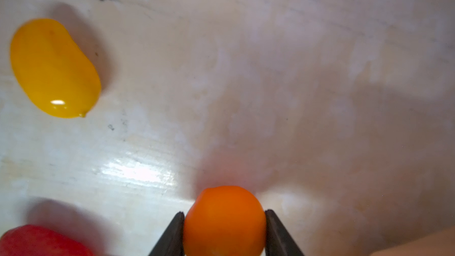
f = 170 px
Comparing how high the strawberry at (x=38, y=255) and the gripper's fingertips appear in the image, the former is lower.
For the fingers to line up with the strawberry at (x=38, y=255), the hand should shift 10 centimetres to the left.
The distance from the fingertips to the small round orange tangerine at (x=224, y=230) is 2 centimetres.
